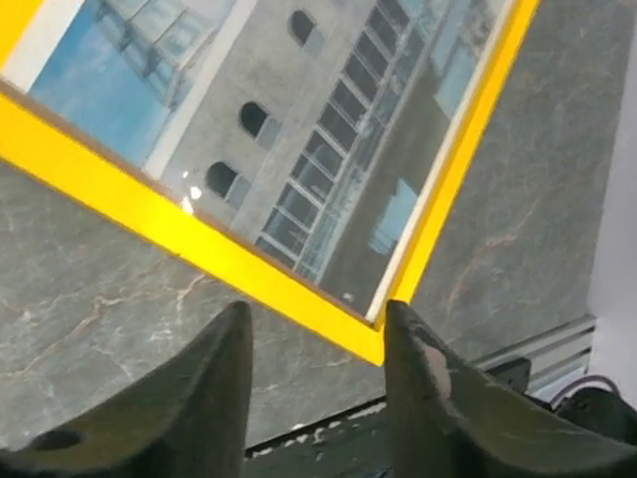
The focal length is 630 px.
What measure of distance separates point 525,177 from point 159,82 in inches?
16.36

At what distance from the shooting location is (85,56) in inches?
10.39

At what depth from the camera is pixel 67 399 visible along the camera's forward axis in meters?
0.30

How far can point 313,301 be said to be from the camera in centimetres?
40.0

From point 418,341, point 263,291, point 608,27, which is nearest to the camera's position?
point 418,341

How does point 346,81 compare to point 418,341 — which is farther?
point 346,81

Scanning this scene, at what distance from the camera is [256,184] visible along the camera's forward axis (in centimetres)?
34.8

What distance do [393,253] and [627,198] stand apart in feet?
1.57

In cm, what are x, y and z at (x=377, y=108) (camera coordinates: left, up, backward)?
(-3.8, 8.4, -40.9)

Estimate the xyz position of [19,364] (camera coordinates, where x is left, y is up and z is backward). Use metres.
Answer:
(0.133, -0.056, -0.282)

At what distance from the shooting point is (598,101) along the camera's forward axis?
0.70 m

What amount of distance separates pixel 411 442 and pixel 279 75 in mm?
276

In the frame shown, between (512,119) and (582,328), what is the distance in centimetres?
36.7

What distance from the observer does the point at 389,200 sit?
0.44 m

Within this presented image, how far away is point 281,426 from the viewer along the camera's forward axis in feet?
1.37

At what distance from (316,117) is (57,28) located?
157 mm

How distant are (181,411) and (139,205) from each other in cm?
22.0

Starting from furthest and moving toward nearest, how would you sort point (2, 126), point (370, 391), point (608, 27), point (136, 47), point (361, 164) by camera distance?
point (608, 27) → point (370, 391) → point (361, 164) → point (136, 47) → point (2, 126)

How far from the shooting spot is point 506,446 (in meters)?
0.07

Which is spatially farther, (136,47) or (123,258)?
(123,258)

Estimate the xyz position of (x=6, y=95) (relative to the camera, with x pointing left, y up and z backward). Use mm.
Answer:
(120, 55, -243)

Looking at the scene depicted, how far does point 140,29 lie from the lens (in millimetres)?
280

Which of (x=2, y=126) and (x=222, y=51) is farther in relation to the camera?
(x=222, y=51)
